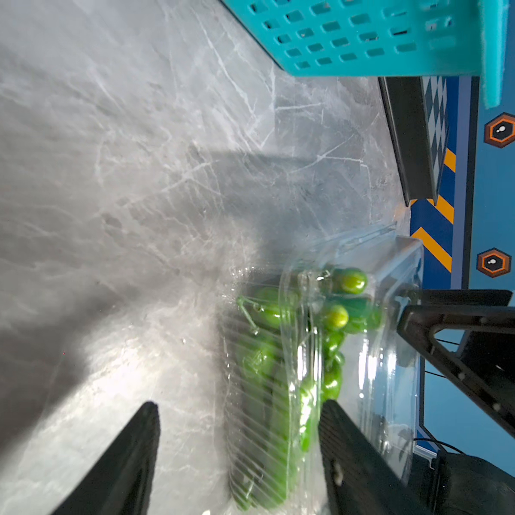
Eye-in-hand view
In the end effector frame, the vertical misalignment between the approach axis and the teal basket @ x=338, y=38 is 11.1 cm up.
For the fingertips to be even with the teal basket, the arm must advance 10.1 cm.
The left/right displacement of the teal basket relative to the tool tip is 4.5 cm right.
